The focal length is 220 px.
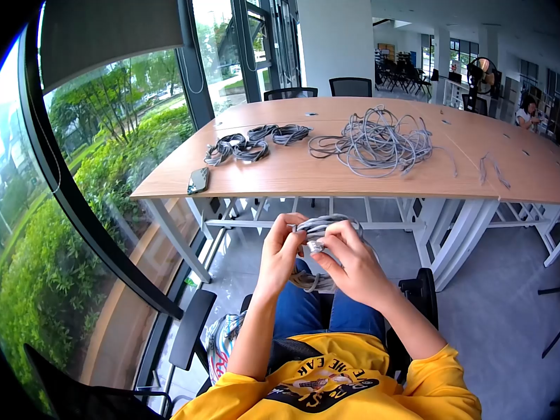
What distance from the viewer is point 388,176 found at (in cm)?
57.8

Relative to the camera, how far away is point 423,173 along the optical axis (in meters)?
0.570

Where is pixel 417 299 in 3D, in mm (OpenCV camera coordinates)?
(356, 237, 446)

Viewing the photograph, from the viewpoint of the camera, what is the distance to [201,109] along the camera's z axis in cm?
133.5

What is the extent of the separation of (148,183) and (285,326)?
2.413ft

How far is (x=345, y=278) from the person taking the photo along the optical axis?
248mm

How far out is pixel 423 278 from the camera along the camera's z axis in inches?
18.27

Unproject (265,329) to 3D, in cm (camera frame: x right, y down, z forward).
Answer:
(-2.5, 17.7, 28.5)

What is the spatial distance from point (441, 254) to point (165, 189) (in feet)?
3.938

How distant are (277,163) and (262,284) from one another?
513 millimetres

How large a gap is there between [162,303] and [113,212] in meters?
0.645

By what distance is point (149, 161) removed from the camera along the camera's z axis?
1541 mm

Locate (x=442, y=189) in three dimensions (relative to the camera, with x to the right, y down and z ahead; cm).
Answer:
(48.0, -6.1, 50.5)

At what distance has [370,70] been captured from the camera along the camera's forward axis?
1.826 metres

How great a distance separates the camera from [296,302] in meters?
0.571

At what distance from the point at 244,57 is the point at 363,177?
2303 mm

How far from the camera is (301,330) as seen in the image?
1.613 ft
